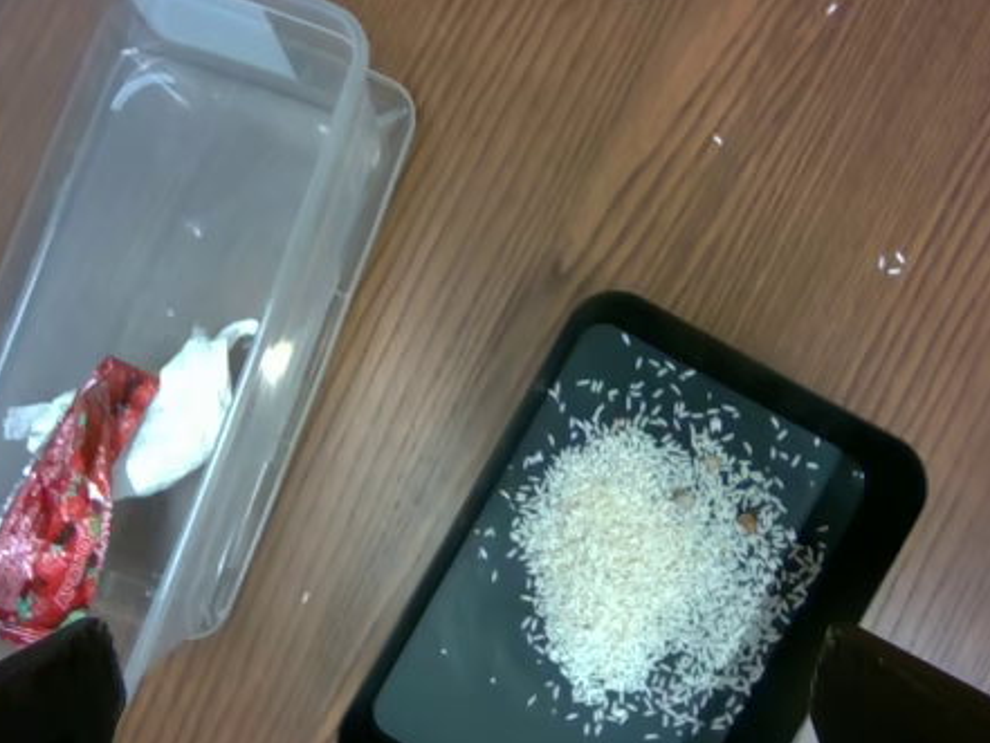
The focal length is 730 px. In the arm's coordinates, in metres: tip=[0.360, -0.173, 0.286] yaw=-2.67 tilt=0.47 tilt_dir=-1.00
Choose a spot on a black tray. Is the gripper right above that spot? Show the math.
Black tray: at (447, 737)
Where the gripper would land: (491, 481)
Gap right in the picture ≈ -0.022 m
Gap up in the picture ≈ -0.135 m
Picture right, in the arm's axes = (cos(yaw), sin(yaw)) = (cos(-2.67), sin(-2.67)) = (-0.891, -0.454)
Picture up, in the arm's axes = (-sin(yaw), cos(yaw)) = (0.454, -0.891)
Move = gap right × picture right + gap up × picture up = -0.022 × (-0.891, -0.454) + (-0.135) × (0.454, -0.891) = (-0.042, 0.130) m
Target = tip + move = (0.360, -0.173) + (-0.042, 0.130) = (0.318, -0.043) m
Length of the move = √((-0.042)² + 0.130²) = 0.137 m
Lined up (within 0.02 m)? 0.137 ≥ 0.02, so no
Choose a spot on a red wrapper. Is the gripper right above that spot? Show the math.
Red wrapper: at (32, 578)
Where the gripper would land: (491, 481)
Gap right in the picture ≈ -0.205 m
Gap up in the picture ≈ -0.041 m
Picture right, in the arm's axes = (cos(yaw), sin(yaw)) = (cos(-2.67), sin(-2.67)) = (-0.891, -0.454)
Picture up, in the arm's axes = (-sin(yaw), cos(yaw)) = (0.454, -0.891)
Move = gap right × picture right + gap up × picture up = -0.205 × (-0.891, -0.454) + (-0.041) × (0.454, -0.891) = (0.164, 0.130) m
Target = tip + move = (0.360, -0.173) + (0.164, 0.130) = (0.524, -0.043) m
Length of the move = √(0.164² + 0.130²) = 0.209 m
Lined up (within 0.02 m)? 0.209 ≥ 0.02, so no
